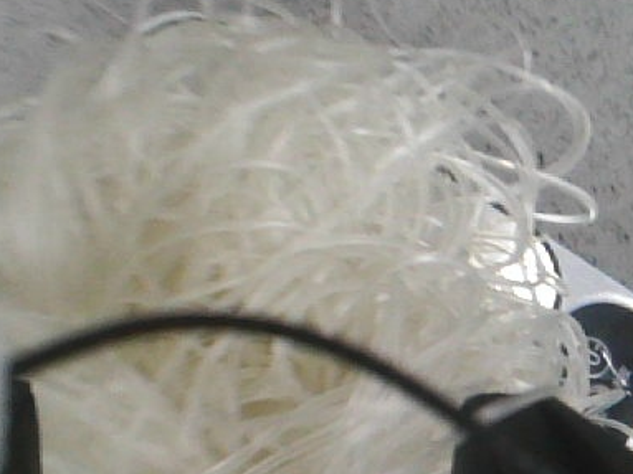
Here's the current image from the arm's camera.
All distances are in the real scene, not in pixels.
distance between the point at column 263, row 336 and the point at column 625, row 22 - 8.3 inches
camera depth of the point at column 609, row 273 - 10.6 inches
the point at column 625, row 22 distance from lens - 11.5 inches
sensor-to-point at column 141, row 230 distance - 5.9 inches
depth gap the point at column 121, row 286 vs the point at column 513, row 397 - 1.5 inches
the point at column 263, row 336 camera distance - 5.6 inches
